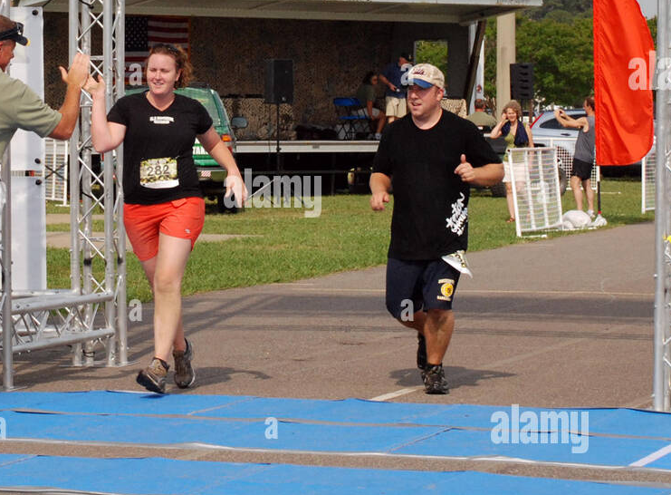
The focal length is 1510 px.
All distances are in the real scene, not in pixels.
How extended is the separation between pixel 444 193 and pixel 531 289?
602 cm

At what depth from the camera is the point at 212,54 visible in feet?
121

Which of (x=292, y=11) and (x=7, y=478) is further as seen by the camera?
(x=292, y=11)

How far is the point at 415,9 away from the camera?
34345 millimetres

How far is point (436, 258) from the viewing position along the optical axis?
927 cm

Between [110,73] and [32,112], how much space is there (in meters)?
1.42

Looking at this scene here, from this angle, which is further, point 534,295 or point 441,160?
point 534,295

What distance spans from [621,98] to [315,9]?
52.4ft

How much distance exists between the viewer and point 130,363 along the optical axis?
1078cm

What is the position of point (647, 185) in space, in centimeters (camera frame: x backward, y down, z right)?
(-2930, -119, 600)

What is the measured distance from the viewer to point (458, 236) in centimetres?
932

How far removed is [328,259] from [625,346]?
23.7 feet

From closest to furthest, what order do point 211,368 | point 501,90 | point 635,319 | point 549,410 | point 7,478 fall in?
point 7,478, point 549,410, point 211,368, point 635,319, point 501,90

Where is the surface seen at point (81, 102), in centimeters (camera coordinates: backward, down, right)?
(-1051, -101, -178)

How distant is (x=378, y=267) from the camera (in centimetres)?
1751

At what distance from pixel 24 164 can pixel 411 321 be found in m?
2.94

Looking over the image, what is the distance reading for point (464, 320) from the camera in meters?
12.8

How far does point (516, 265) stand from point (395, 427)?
9.85m

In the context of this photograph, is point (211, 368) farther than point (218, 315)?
No

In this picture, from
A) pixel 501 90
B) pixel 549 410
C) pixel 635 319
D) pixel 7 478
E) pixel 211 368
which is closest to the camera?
pixel 7 478

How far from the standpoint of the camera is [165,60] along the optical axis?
30.1 feet

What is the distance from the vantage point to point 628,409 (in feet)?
28.0

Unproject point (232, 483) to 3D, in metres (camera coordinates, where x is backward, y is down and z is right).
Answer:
(-6.66, 1.04, -0.46)
